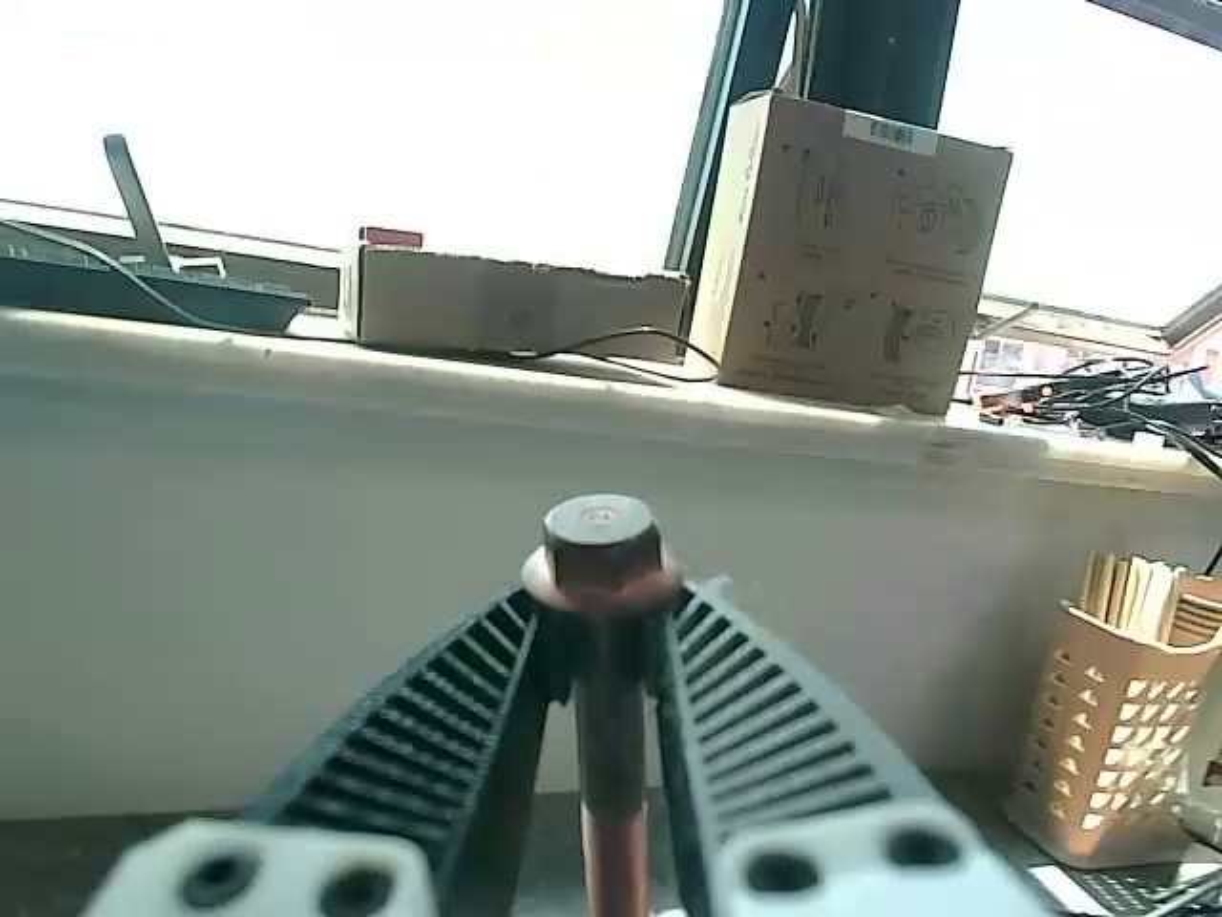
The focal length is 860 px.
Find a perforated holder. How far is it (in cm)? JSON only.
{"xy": [1117, 698], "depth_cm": 53.3}
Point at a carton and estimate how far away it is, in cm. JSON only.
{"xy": [850, 228], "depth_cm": 57.7}
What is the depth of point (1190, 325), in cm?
121.8
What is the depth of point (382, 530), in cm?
46.7
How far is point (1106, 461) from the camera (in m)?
0.61
